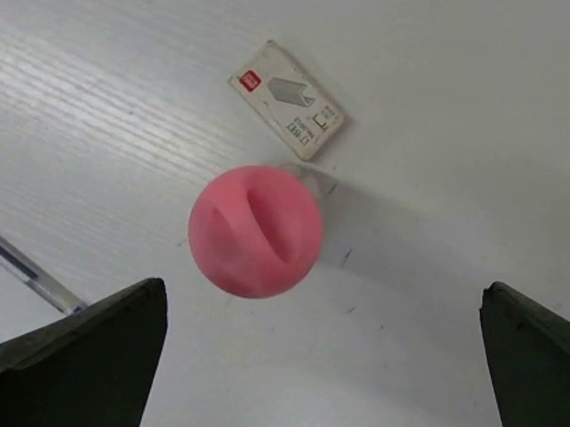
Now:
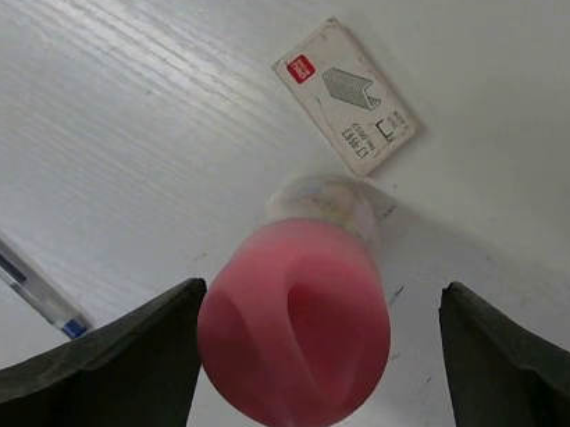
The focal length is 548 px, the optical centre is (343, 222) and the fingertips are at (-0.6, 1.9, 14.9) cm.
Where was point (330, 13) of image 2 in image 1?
[268, 37]
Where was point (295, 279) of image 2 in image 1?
[251, 185]
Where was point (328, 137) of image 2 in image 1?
[276, 131]
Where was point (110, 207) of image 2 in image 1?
[104, 209]
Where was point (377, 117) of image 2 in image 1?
[313, 112]
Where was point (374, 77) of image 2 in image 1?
[308, 81]
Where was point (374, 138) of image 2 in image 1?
[312, 128]
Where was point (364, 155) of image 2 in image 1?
[306, 142]
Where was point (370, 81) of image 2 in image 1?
[305, 85]
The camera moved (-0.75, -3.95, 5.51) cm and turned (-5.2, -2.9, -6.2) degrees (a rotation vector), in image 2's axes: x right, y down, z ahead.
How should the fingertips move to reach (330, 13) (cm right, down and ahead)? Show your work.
In image 1: (268, 37)
Lens distortion: small
Corrected for the turn = (268, 37) rotated by (5.2, 2.9, 6.2) degrees = (318, -25)
Disparity in y = -25 - 13 = -38 px
Pixels from centre = -25 - 222 = -247 px
Depth = (focal length · move down - pixels from centre · move ahead) / disparity = (548 · (-3.95) - (-247) · 5.51) / (-38) = (-2164.6 - (-1360.97)) / (-38) = -803.63 / (-38) = 21.1 cm
Right of the camera = (x - centre x) · depth / focal length = (330 - 343) · 21.1 / 548 = -0.5 cm
Down from the camera = (y - centre y) · depth / focal length = (13 - 222) · 21.1 / 548 = -8.0 cm
Offset = (right, down, depth) - fingertips = (-0.5, -8.0, 21.1) - (-0.6, 1.9, 14.9) = (0.1, -9.9, 6.2) cm
Between the fingers? no
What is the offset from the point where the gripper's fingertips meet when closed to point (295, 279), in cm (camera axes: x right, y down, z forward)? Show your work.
In image 1: (251, 185)
Lens distortion: small
Corrected for the turn = (251, 185) rotated by (5.2, 2.9, 6.2) degrees = (286, 127)
Disparity in y = 127 - 279 = -152 px
Pixels from centre = 127 - 222 = -95 px
Depth = (focal length · move down - pixels from centre · move ahead) / disparity = (548 · (-3.95) - (-95) · 5.51) / (-152) = (-2164.6 - (-523.45)) / (-152) = -1641.15 / (-152) = 10.8 cm
Right of the camera = (x - centre x) · depth / focal length = (295 - 343) · 10.8 / 548 = -0.9 cm
Down from the camera = (y - centre y) · depth / focal length = (279 - 222) · 10.8 / 548 = 1.1 cm
Offset = (right, down, depth) - fingertips = (-0.9, 1.1, 10.8) - (-0.6, 1.9, 14.9) = (-0.3, -0.8, -4.1) cm
Between the fingers? no
